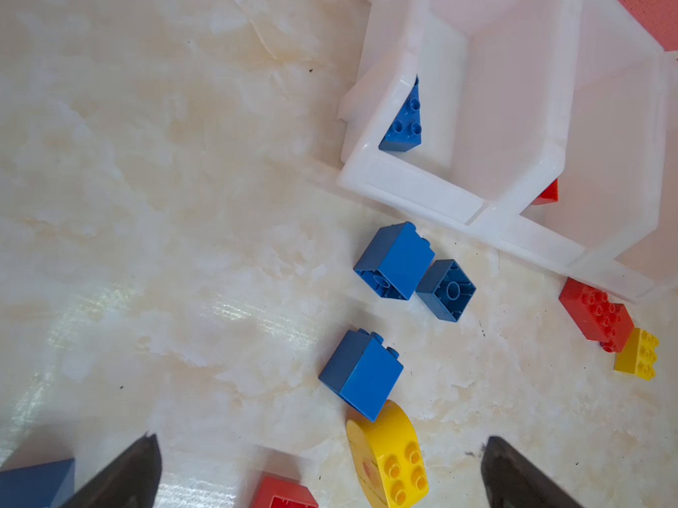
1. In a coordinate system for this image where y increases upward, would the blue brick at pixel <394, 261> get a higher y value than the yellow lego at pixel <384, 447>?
yes
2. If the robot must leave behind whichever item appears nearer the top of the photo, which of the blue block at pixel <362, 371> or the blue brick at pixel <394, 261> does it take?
the blue block
